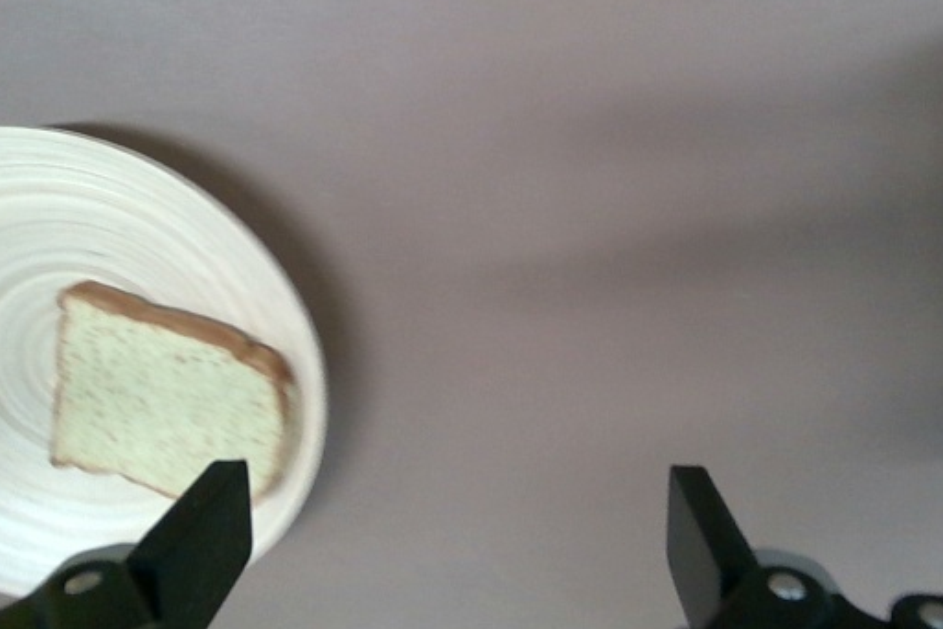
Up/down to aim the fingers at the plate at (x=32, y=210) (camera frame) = up
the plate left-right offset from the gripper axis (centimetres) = 25.2 to the left
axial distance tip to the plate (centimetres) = 23.4
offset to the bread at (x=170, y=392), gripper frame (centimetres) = 18.3 to the left; 6.6 down; 23.8 forward
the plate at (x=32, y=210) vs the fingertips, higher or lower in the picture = higher
